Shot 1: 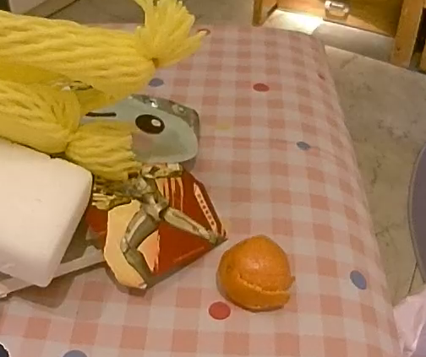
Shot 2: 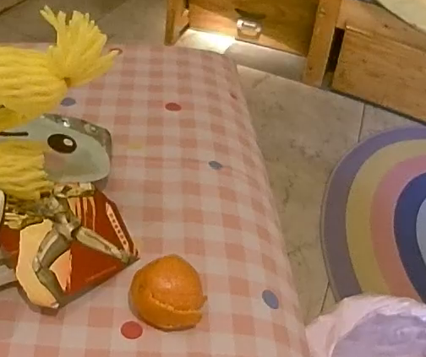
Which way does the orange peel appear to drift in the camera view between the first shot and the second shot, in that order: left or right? left
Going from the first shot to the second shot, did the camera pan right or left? right
